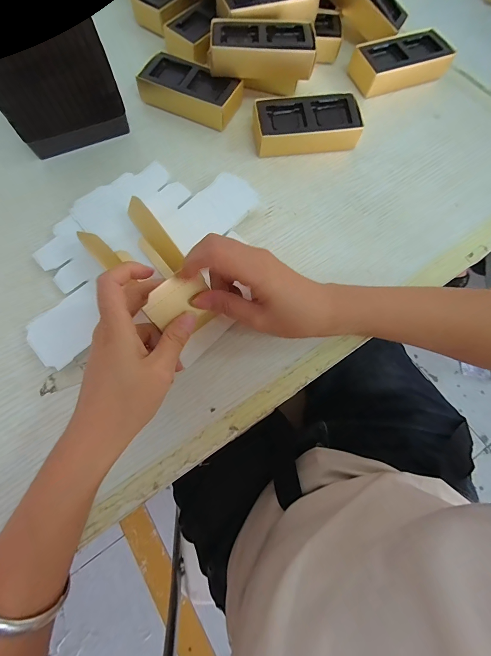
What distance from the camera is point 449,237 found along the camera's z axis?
32.5 cm

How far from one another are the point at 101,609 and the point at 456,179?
3.853 feet

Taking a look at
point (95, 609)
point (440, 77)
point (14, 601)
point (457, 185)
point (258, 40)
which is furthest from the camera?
point (95, 609)

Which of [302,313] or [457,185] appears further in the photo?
[457,185]

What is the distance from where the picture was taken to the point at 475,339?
0.261 metres

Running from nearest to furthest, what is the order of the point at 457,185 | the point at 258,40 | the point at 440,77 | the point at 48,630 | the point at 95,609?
the point at 48,630
the point at 258,40
the point at 457,185
the point at 440,77
the point at 95,609

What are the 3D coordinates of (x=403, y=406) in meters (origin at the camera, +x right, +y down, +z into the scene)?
(0.214, 0.101, 0.454)

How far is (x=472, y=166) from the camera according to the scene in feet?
1.150

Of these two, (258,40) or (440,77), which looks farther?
(440,77)

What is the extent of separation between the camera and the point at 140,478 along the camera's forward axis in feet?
0.828

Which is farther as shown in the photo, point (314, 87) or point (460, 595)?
point (314, 87)

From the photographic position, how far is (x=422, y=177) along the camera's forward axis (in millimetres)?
344

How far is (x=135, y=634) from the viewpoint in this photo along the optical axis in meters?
0.841

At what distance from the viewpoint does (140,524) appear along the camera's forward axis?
884mm

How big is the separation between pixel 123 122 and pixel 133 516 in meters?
0.943

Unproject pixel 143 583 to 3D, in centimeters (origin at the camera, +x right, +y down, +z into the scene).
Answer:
(-26.9, 64.8, 86.8)

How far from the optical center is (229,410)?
0.887 feet

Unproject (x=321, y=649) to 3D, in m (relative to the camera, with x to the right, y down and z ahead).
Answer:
(0.041, 0.175, 0.197)

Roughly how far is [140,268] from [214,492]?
376mm

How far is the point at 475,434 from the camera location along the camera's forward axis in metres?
1.013

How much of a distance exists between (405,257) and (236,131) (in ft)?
0.792

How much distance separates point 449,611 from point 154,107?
1.646 ft

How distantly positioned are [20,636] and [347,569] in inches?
8.42
